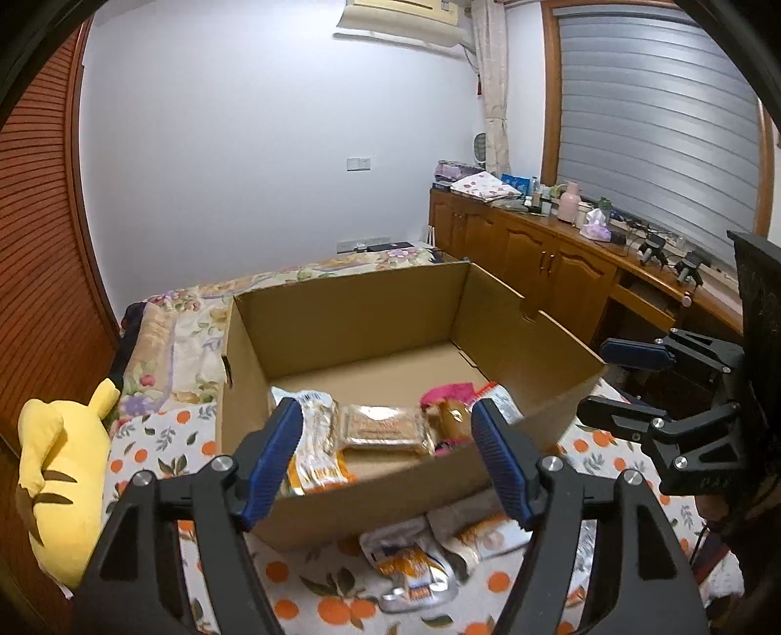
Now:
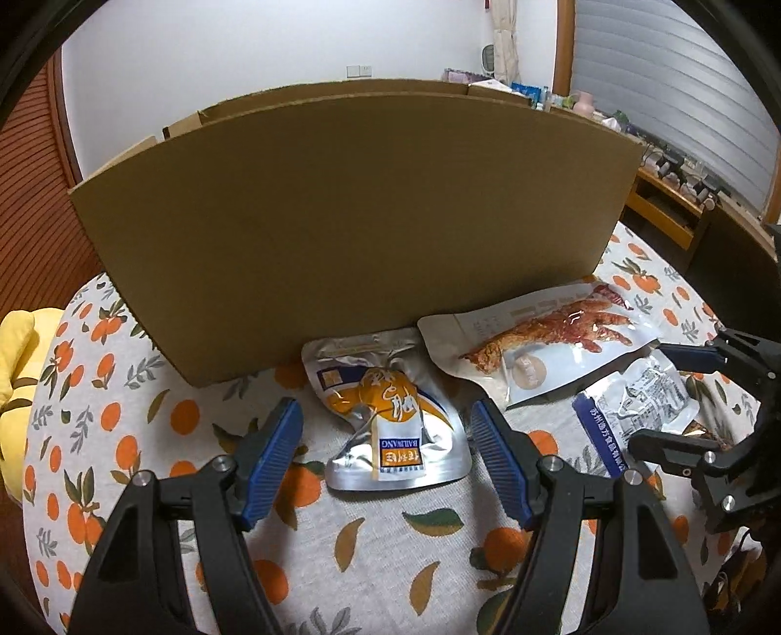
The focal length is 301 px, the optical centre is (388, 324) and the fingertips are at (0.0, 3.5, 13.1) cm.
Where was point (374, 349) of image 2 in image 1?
[401, 533]
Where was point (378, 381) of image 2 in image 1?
[406, 557]
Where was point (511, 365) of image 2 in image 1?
[482, 538]
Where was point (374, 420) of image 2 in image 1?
[405, 577]
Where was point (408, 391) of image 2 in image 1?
[422, 558]
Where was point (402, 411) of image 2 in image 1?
[420, 571]
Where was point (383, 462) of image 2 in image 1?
[411, 597]
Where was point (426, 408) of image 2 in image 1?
[432, 565]
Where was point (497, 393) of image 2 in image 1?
[472, 558]
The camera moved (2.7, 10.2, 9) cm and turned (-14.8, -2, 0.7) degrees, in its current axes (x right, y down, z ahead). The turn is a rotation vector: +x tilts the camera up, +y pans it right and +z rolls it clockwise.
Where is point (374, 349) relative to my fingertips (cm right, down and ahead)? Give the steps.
Match in image 1: (401, 533)
Lens distortion: too large to triangulate
Depth by eye ≈ 15.0 cm
Right of the camera = (x − centre x) × depth / focal length = (374 − 388) × 15.0 / 301 = -0.7 cm
Down from the camera = (y − centre y) × depth / focal length = (349 − 324) × 15.0 / 301 = 1.2 cm
From the fingertips = (right, down, depth) − fingertips = (-0.7, 1.2, 15.0) − (0.0, 3.5, 13.1) = (-0.7, -2.3, 1.9) cm
Between the fingers? no
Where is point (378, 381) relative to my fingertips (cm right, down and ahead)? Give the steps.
Match in image 1: (406, 557)
Lens distortion: too large to triangulate
Depth by eye ≈ 13.2 cm
Right of the camera = (x − centre x) × depth / focal length = (378 − 388) × 13.2 / 301 = -0.4 cm
Down from the camera = (y − centre y) × depth / focal length = (381 − 324) × 13.2 / 301 = 2.5 cm
From the fingertips = (right, down, depth) − fingertips = (-0.4, 2.5, 13.2) − (0.0, 3.5, 13.1) = (-0.4, -1.0, 0.1) cm
Between the fingers? yes
